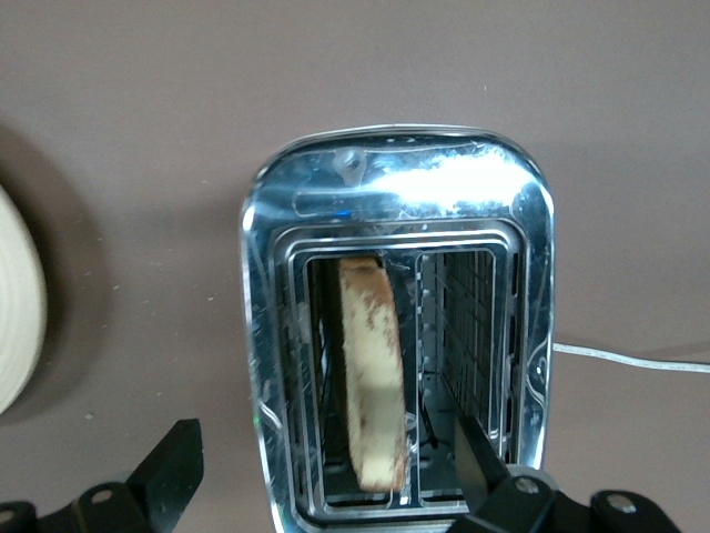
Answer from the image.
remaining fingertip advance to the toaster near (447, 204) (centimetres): 4.0
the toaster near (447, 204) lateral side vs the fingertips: right
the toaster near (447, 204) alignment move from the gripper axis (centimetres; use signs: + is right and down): [5.2, -8.4]
